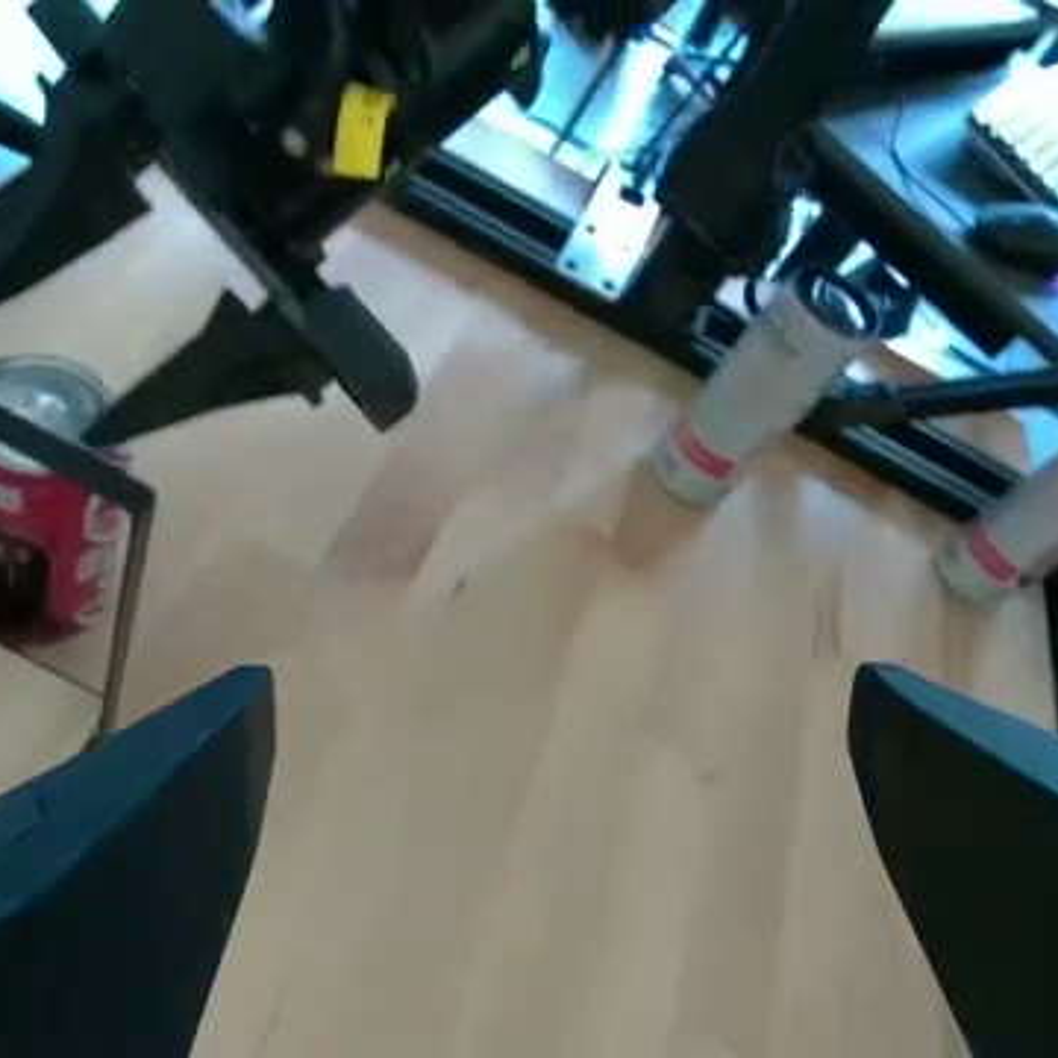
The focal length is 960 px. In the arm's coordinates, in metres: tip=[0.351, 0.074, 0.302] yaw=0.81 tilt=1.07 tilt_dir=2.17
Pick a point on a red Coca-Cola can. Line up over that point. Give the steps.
Red Coca-Cola can: at (33, 530)
Where the gripper would land: below the image
Error right in the image: about -0.096 m
Error up in the image: about 0.160 m
Image right, in the arm's axes = (cos(yaw), sin(yaw)) = (cos(0.81), sin(0.81)) = (0.689, 0.724)
Image up, in the arm's axes = (-sin(yaw), cos(yaw)) = (-0.724, 0.689)
Move = error right * image right + error up * image up = -0.096 * (0.689, 0.724) + 0.160 * (-0.724, 0.689) = (-0.182, 0.041) m
Goal = tip + move = (0.351, 0.074) + (-0.182, 0.041) = (0.169, 0.115) m
Distance to move = sqrt((-0.182)^2 + 0.041^2) = 0.187 m
Lined up before the move (within 0.02 m)? 0.187 >= 0.02, so no
